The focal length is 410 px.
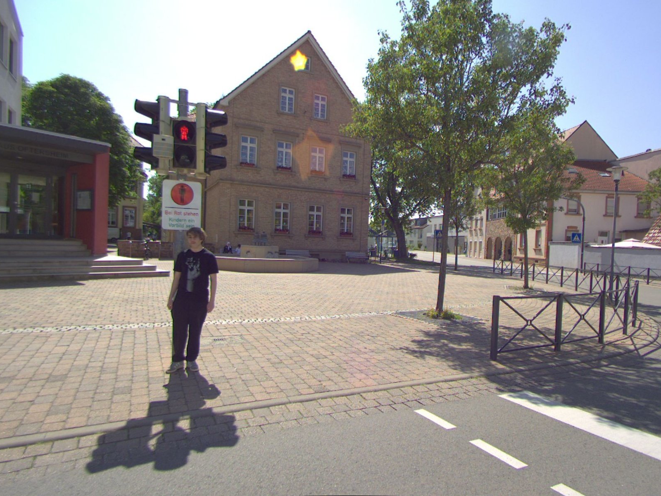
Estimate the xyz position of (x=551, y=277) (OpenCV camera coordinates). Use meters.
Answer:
(13.29, 1.67, 23.75)

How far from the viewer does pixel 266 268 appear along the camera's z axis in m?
19.0

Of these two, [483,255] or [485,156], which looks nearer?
[485,156]

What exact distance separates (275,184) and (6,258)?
18.0 m

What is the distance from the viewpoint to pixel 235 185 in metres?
27.3

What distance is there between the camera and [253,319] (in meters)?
7.89

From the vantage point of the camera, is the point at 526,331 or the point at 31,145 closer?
the point at 526,331

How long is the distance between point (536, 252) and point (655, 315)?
29.7m

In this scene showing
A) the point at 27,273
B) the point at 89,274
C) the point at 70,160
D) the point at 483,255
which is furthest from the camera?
the point at 483,255

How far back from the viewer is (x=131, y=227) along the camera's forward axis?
199ft

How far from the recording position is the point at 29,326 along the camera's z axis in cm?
668

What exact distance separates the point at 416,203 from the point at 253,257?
2258cm

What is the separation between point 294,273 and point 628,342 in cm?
1200

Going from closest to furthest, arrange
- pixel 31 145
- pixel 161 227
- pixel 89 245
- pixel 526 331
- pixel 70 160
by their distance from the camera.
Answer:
pixel 161 227, pixel 526 331, pixel 31 145, pixel 89 245, pixel 70 160

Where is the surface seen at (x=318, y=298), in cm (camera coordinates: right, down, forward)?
(-32, 129, 1090)

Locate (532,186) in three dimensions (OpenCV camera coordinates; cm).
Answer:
(825, -243, 1626)

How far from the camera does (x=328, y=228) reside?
99.0 feet

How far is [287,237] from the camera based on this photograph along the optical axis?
28869 millimetres

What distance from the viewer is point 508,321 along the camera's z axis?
880 centimetres

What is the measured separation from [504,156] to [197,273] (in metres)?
6.80

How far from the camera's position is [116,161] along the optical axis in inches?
1399

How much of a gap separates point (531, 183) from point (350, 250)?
53.6ft
